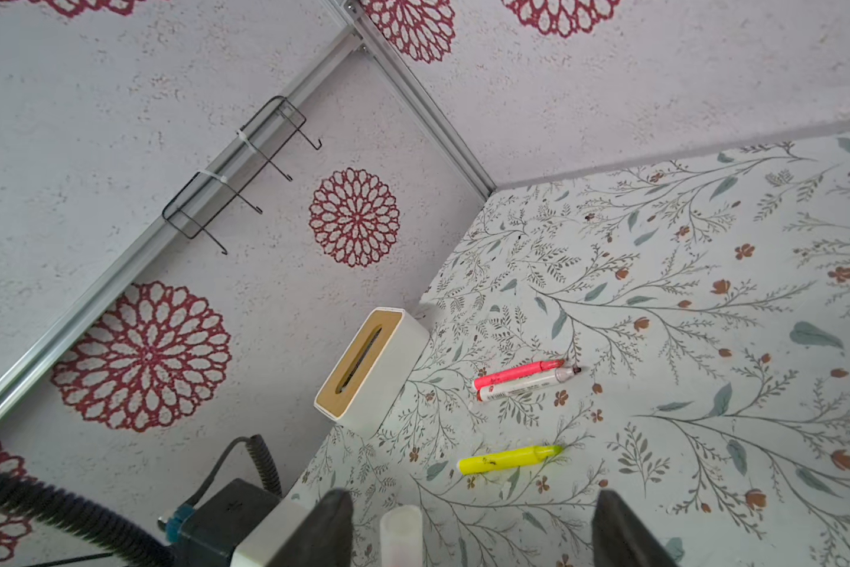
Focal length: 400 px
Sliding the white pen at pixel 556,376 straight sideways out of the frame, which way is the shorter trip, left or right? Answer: right
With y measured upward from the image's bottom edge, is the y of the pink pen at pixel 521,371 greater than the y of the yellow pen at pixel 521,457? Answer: yes
